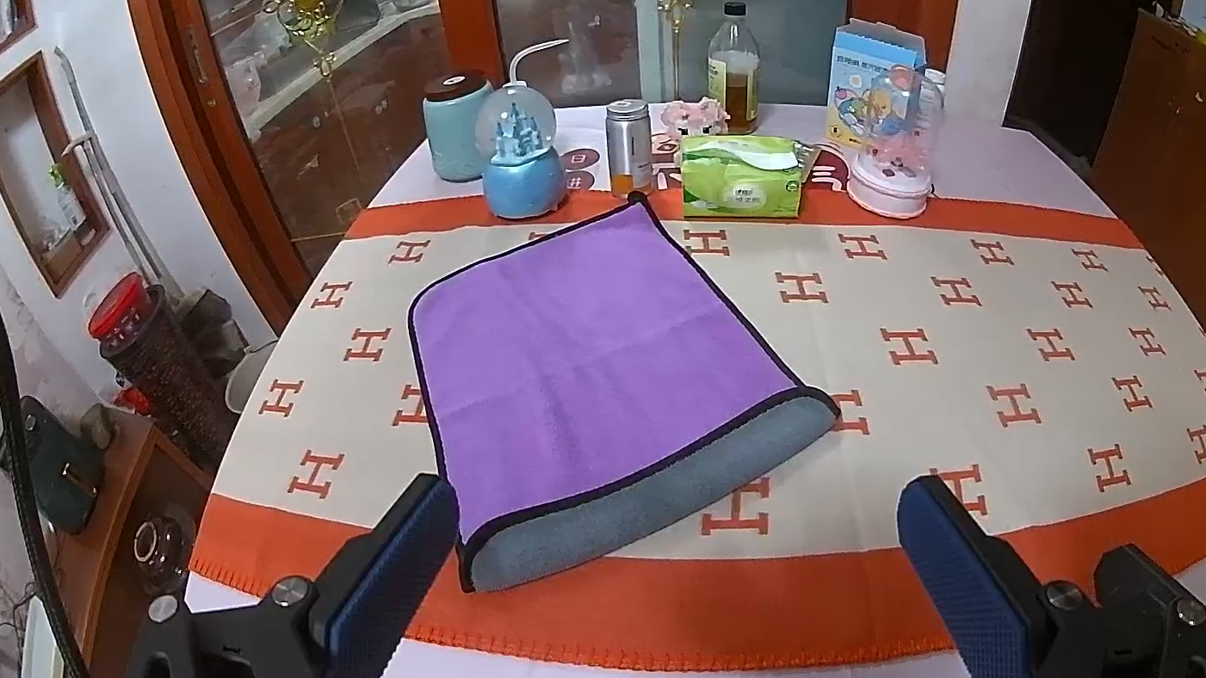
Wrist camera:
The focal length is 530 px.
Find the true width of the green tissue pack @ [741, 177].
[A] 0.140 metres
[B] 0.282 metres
A
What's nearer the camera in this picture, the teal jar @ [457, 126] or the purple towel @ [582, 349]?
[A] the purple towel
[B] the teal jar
A
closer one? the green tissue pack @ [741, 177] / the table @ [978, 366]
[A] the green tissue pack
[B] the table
B
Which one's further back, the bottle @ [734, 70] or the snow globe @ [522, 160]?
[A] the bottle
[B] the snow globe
A
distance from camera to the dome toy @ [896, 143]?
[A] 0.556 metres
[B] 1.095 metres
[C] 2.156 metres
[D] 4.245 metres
A
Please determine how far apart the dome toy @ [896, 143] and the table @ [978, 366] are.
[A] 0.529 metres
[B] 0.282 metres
B
